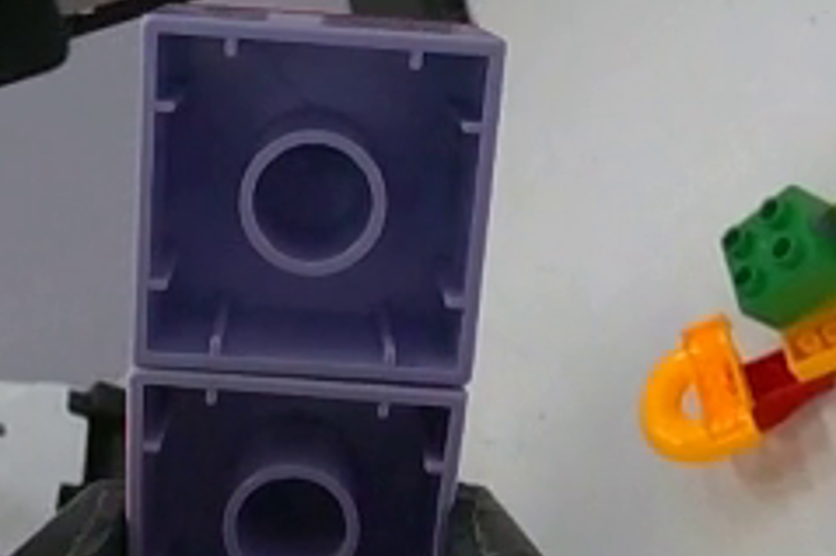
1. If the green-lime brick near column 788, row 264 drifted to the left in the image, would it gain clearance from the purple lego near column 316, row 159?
no
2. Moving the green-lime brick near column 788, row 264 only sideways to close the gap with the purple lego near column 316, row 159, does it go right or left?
left
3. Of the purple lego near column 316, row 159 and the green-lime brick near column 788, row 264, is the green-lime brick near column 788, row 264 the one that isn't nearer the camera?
yes
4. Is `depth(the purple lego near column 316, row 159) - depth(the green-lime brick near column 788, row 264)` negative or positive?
negative
